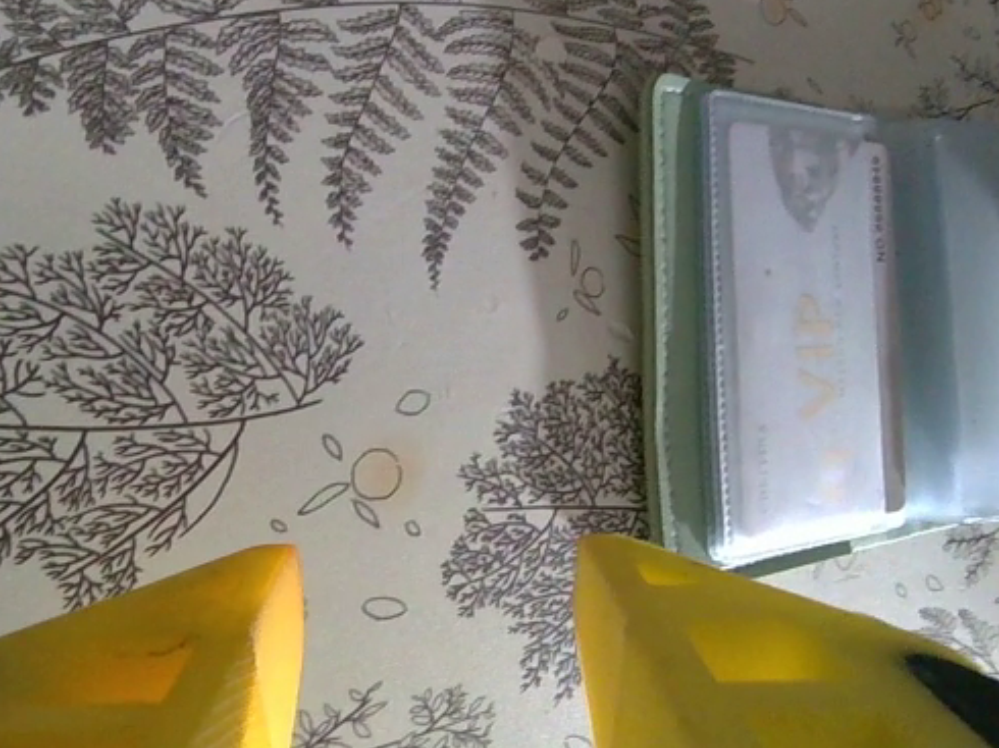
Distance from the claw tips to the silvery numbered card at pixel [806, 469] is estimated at 10.8 cm.
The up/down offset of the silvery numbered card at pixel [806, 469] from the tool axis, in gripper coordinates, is 3.5 cm down.
